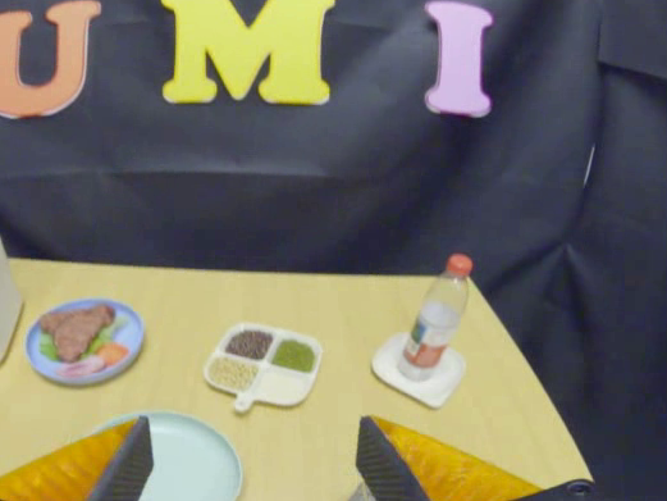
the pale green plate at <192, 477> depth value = 39.1 centimetres
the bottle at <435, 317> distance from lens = 54.0 centimetres
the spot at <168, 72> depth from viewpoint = 72.0 centimetres
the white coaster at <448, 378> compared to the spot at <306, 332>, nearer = the white coaster at <448, 378>
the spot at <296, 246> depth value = 96.2 centimetres
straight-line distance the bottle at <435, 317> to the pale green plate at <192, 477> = 38.6 centimetres
